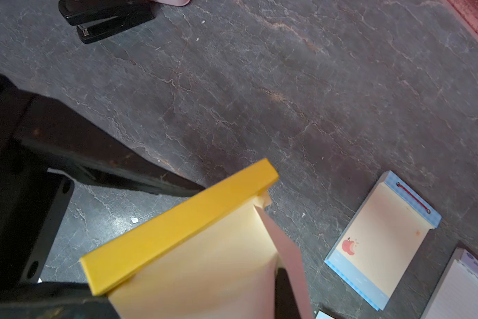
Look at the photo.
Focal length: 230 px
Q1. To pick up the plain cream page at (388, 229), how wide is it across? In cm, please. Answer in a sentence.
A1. A grasp on the plain cream page at (388, 229) requires a jaw opening of about 9.2 cm.

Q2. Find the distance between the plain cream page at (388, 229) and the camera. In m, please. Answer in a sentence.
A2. The plain cream page at (388, 229) has a depth from the camera of 0.318 m.

